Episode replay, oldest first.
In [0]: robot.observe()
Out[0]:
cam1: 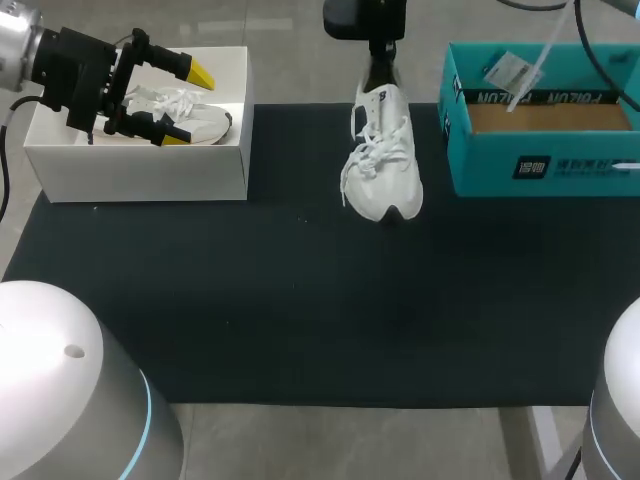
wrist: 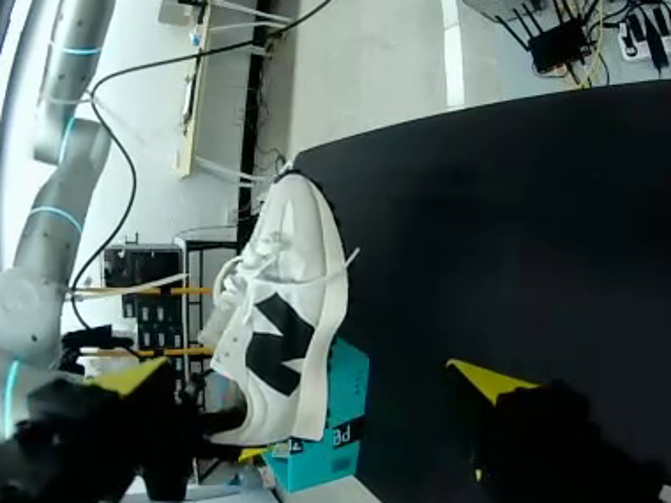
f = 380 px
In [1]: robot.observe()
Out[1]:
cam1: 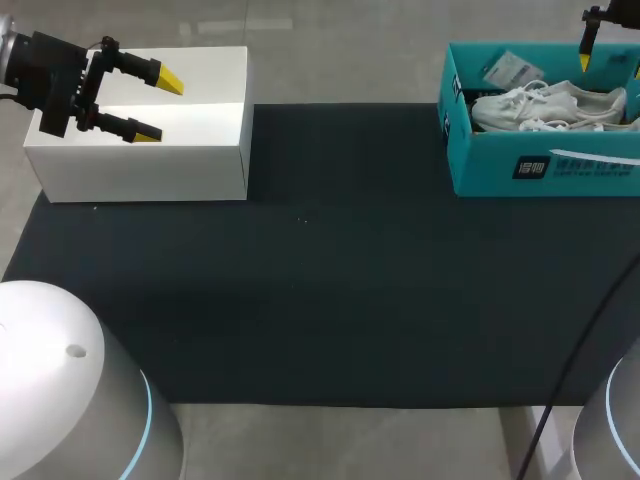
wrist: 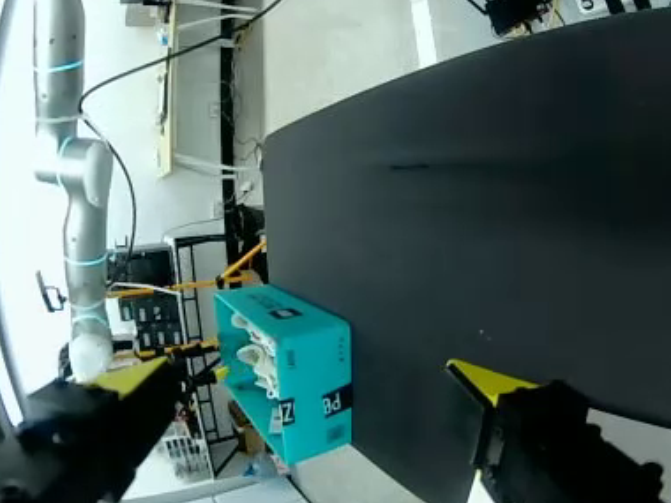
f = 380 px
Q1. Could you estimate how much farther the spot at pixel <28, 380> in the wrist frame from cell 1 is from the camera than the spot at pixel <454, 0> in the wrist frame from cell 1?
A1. 1.30 metres.

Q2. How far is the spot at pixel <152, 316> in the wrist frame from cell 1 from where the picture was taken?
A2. 2.75 metres.

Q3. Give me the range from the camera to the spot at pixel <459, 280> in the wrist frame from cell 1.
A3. 0.47 metres.

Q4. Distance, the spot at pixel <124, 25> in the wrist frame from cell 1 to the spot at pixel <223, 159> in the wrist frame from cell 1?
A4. 1.74 metres.

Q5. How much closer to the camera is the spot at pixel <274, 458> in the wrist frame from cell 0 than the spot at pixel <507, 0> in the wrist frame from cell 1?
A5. 0.14 metres.

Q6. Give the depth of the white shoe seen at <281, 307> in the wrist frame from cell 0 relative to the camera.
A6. 0.33 metres.

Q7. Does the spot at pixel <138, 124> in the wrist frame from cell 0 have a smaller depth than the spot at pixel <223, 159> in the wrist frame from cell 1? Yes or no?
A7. Yes.

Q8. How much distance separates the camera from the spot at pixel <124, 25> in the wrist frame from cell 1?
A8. 2.66 metres.

